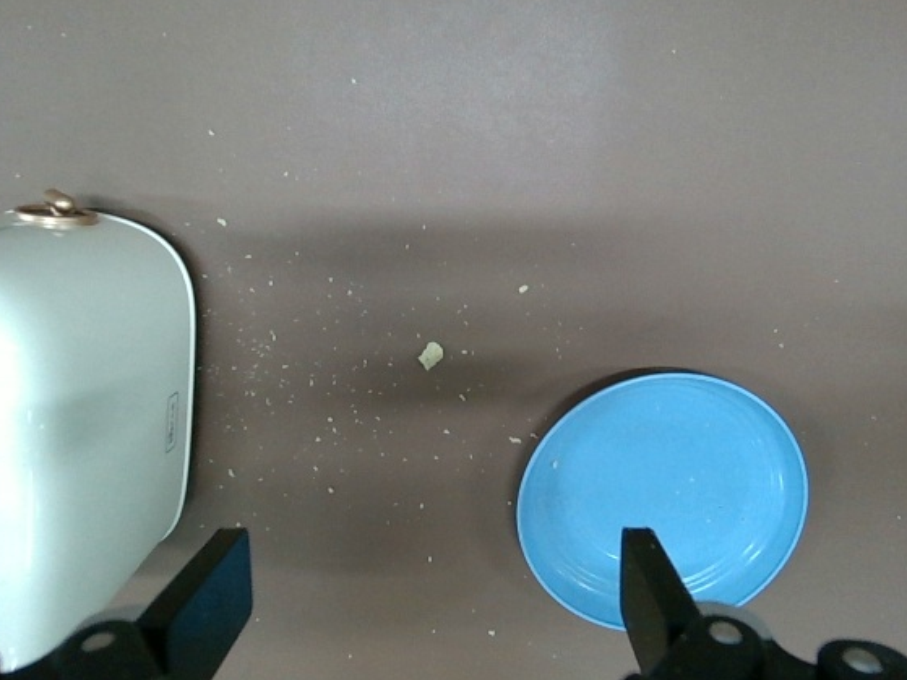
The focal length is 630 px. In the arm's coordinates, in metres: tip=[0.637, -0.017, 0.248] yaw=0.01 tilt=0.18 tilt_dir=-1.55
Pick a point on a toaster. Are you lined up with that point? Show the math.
Toaster: pixel (73, 301)
Where the gripper would land: (459, 296)
Error right in the image: about -0.174 m
Error up in the image: about 0.033 m
Image right, in the arm's axes = (cos(yaw), sin(yaw)) = (cos(0.01), sin(0.01)) = (1.000, 0.010)
Image up, in the arm's axes = (-sin(yaw), cos(yaw)) = (-0.010, 1.000)
Move = error right * image right + error up * image up = -0.174 * (1.000, 0.010) + 0.033 * (-0.010, 1.000) = (-0.174, 0.031) m
Target = tip + move = (0.637, -0.017) + (-0.174, 0.031) = (0.463, 0.014) m
Length of the move = sqrt((-0.174)^2 + 0.031^2) = 0.177 m
Lined up (within 0.02 m)? 0.177 >= 0.02, so no
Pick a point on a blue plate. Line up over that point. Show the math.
Blue plate: pixel (679, 455)
Where the gripper would land: (459, 296)
Error right in the image: about 0.149 m
Error up in the image: about -0.114 m
Image right, in the arm's axes = (cos(yaw), sin(yaw)) = (cos(0.01), sin(0.01)) = (1.000, 0.010)
Image up, in the arm's axes = (-sin(yaw), cos(yaw)) = (-0.010, 1.000)
Move = error right * image right + error up * image up = 0.149 * (1.000, 0.010) + (-0.114) * (-0.010, 1.000) = (0.150, -0.113) m
Target = tip + move = (0.637, -0.017) + (0.150, -0.113) = (0.787, -0.130) m
Length of the move = sqrt(0.150^2 + (-0.113)^2) = 0.188 m
Lined up to begin with (within 0.02 m)? 0.188 >= 0.02, so no
